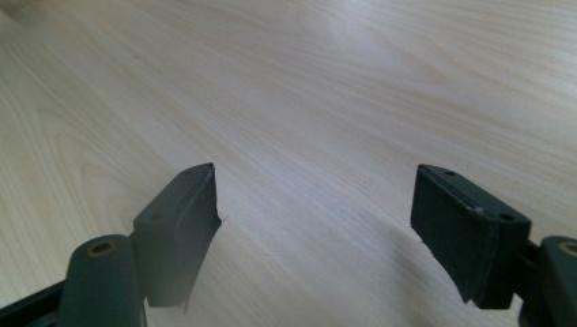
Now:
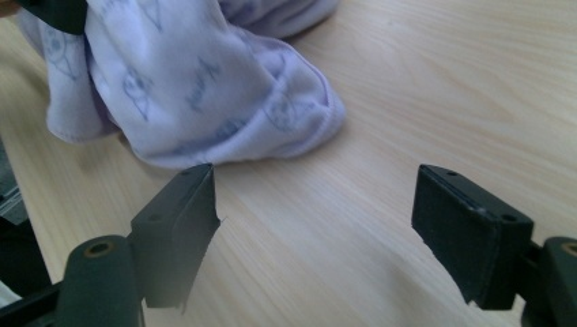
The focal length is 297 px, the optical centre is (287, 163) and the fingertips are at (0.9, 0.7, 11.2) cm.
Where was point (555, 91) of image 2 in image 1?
[485, 53]
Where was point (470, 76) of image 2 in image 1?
[407, 42]
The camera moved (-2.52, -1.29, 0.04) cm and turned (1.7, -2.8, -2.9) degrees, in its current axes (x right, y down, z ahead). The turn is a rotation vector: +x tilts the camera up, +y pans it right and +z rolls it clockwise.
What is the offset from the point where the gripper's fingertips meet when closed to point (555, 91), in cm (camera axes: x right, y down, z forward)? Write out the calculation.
Match in image 1: (485, 53)
Lens distortion: small
Corrected for the turn = (485, 53) rotated by (-1.7, 2.8, 2.9) degrees = (510, 70)
Parallax in x = 510 - 555 = -45 px
Pixels from centre = 510 - 287 = 223 px
Depth = (focal length * move right - pixels from centre * move ahead) / parallax = (297 * (-2.52) - 223 * 0.04) / (-45) = (-748.44 - 8.92) / (-45) = -757.36 / (-45) = 16.8 cm
Right of the camera = (x - centre x) * depth / focal length = (555 - 287) * 16.8 / 297 = 15.2 cm
Down from the camera = (y - centre y) * depth / focal length = (91 - 163) * 16.8 / 297 = -4.1 cm
Offset = (right, down, depth) - fingertips = (15.2, -4.1, 16.8) - (0.9, 0.7, 11.2) = (14.3, -4.8, 5.6) cm
Would the fingertips close on that exact spot? no
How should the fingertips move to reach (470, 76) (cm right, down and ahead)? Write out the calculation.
Match in image 1: (407, 42)
Lens distortion: small
Corrected for the turn = (407, 42) rotated by (-1.7, 2.8, 2.9) degrees = (429, 56)
Parallax in x = 429 - 470 = -41 px
Pixels from centre = 429 - 287 = 142 px
Depth = (focal length * move right - pixels from centre * move ahead) / parallax = (297 * (-2.52) - 142 * 0.04) / (-41) = (-748.44 - 5.68) / (-41) = -754.12 / (-41) = 18.4 cm
Right of the camera = (x - centre x) * depth / focal length = (470 - 287) * 18.4 / 297 = 11.3 cm
Down from the camera = (y - centre y) * depth / focal length = (76 - 163) * 18.4 / 297 = -5.4 cm
Offset = (right, down, depth) - fingertips = (11.3, -5.4, 18.4) - (0.9, 0.7, 11.2) = (10.4, -6.1, 7.2) cm
Would the fingertips close on that exact spot? no
